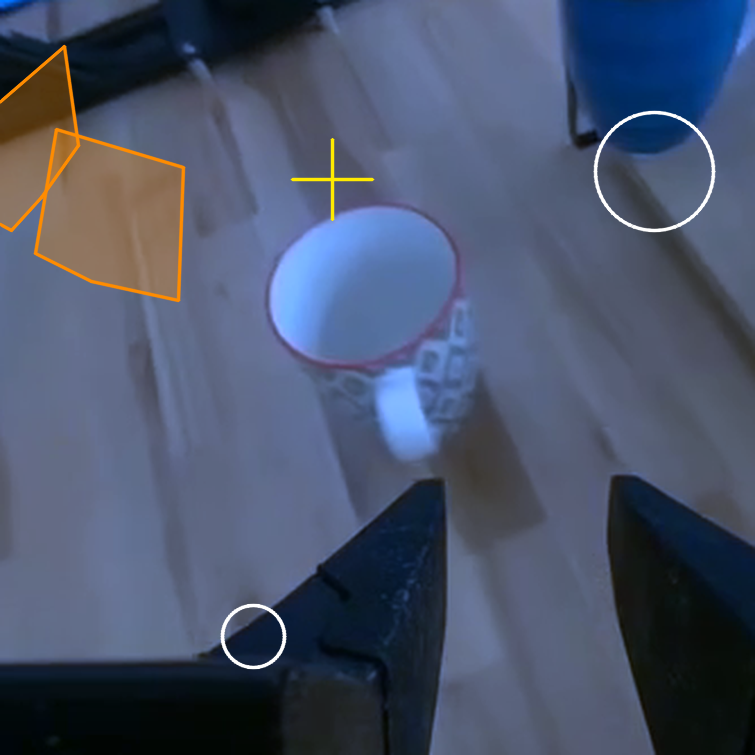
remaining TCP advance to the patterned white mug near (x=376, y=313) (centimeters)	25
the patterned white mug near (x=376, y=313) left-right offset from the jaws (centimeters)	left: 5
